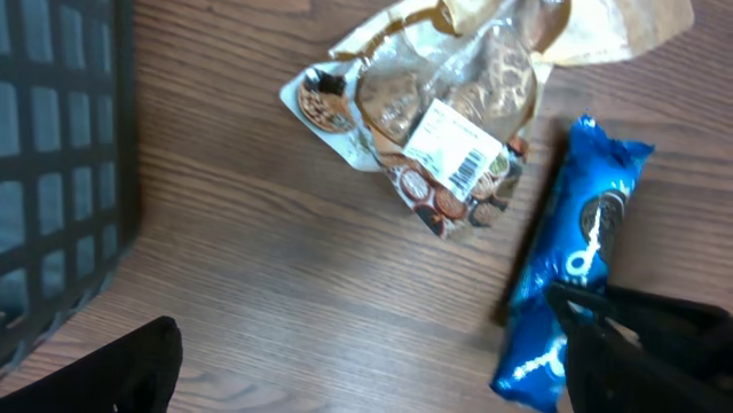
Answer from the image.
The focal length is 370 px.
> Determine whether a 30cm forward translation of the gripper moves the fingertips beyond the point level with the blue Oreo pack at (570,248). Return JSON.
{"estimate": true}
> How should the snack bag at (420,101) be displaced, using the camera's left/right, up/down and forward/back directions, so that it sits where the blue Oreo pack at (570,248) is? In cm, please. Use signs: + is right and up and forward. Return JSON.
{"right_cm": 9.8, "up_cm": -8.4, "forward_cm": 2.7}
